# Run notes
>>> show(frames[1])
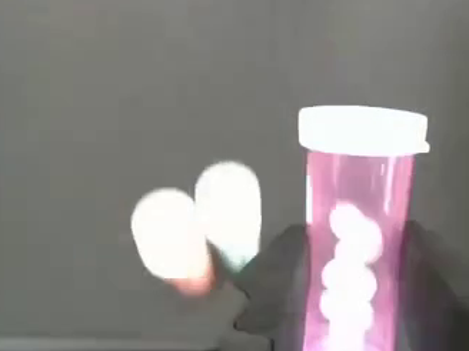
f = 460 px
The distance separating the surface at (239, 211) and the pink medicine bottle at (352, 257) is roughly 4.3 in.
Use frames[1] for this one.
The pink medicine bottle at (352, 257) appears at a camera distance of 3.6 in.
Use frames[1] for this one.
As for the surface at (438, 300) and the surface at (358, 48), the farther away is the surface at (358, 48).
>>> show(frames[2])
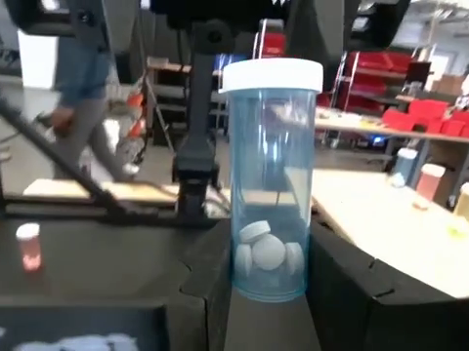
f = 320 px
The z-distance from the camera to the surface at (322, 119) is 104.6 in.
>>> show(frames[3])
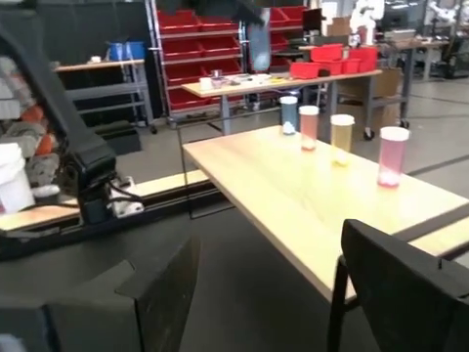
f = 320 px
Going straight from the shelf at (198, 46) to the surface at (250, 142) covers 165.1 in.
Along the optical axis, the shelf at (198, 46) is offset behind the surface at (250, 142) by 149.3 in.
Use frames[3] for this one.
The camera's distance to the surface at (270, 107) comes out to 198.5 in.
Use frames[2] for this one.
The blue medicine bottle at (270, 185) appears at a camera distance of 3.4 in.
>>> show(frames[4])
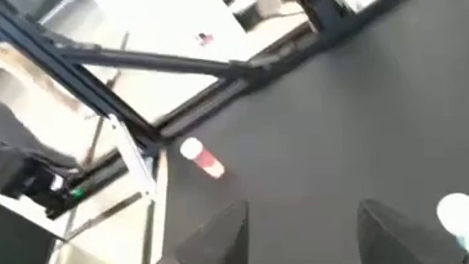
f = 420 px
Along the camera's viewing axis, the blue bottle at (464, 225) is 10.8 in out.
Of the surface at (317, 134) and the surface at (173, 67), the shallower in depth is the surface at (317, 134).
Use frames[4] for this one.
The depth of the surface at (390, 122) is 17.8 in.
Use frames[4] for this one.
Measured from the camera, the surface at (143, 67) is 24.7 in away.
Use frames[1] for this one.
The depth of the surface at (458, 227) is 9.8 in.
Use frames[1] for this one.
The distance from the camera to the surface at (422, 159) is 10.6 in.
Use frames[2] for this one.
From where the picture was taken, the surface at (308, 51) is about 4.6 in away.
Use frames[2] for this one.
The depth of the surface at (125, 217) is 23.3 in.
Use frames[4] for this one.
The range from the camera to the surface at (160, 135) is 28.8 in.
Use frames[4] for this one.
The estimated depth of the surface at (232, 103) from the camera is 26.9 in.
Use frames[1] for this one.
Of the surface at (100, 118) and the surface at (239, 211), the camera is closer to the surface at (239, 211).
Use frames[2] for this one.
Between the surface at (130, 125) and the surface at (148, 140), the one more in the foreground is the surface at (130, 125).
